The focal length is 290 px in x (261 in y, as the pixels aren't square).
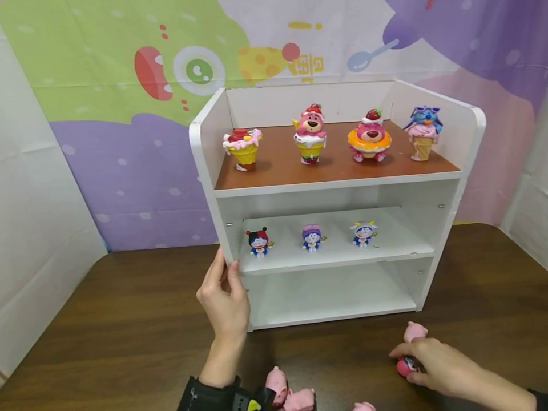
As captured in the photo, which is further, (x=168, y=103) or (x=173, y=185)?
(x=173, y=185)

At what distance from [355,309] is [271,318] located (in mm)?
152

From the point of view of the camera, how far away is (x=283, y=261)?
1.406 feet

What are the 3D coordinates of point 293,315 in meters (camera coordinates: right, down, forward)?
(0.035, 0.218, 0.510)

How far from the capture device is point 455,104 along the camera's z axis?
0.328 m

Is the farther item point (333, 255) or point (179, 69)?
point (179, 69)

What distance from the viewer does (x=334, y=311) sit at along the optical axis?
19.99 inches

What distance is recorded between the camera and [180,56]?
0.480 m

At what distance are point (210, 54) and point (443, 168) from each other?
16.16 inches

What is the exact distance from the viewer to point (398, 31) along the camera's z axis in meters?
0.456

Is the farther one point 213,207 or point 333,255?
point 333,255

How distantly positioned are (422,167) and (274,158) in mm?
199

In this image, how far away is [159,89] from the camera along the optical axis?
50.9 cm

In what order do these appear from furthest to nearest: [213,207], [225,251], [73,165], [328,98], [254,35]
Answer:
1. [73,165]
2. [328,98]
3. [254,35]
4. [225,251]
5. [213,207]

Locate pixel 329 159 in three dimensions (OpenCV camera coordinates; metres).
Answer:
(0.077, -0.070, 0.390)

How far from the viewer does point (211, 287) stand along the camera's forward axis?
14.47 inches

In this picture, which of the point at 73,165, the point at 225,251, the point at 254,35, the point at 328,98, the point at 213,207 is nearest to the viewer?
the point at 213,207

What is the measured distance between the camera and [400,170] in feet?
1.175

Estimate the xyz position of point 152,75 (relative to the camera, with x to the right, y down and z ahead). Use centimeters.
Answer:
(-19.6, -23.4, 49.6)

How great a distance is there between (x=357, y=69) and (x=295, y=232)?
1.103 feet

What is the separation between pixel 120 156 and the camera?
58.7 cm

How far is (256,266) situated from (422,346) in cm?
25.8

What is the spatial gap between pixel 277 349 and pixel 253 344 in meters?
0.042
